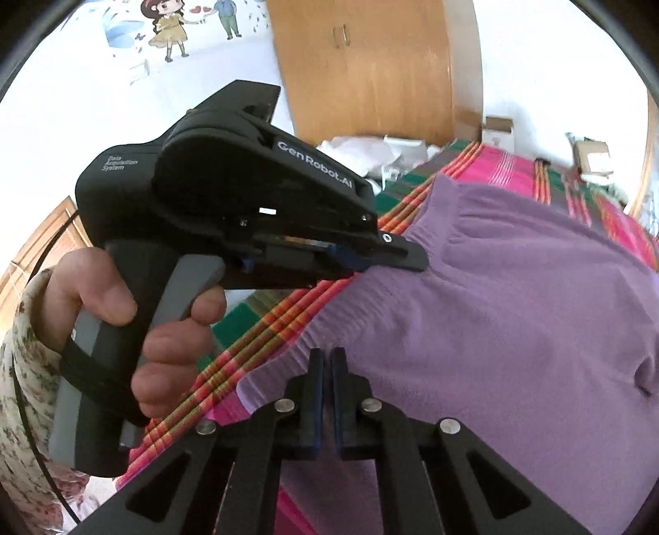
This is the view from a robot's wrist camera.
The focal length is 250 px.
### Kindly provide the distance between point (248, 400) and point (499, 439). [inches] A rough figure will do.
~6in

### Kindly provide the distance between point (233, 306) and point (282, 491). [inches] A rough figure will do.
~6in

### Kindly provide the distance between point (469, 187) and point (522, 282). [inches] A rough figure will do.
~5in

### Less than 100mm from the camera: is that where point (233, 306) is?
No.

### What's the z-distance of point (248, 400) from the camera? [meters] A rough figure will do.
The depth is 0.13m.

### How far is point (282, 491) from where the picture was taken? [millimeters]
That's 100mm.

